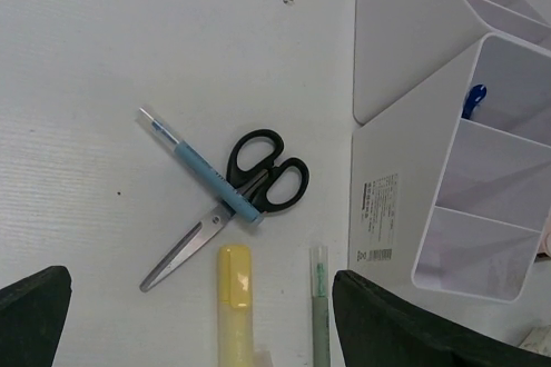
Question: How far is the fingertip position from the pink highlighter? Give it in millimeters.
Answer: 175 mm

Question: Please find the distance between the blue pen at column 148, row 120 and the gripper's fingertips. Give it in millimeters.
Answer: 196 mm

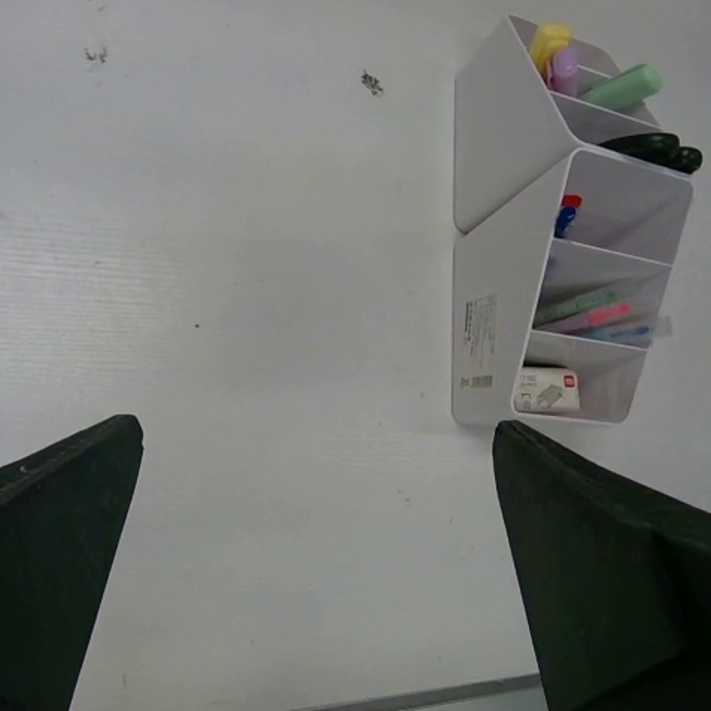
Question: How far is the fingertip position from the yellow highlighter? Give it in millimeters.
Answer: 341 mm

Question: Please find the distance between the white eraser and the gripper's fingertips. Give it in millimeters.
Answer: 284 mm

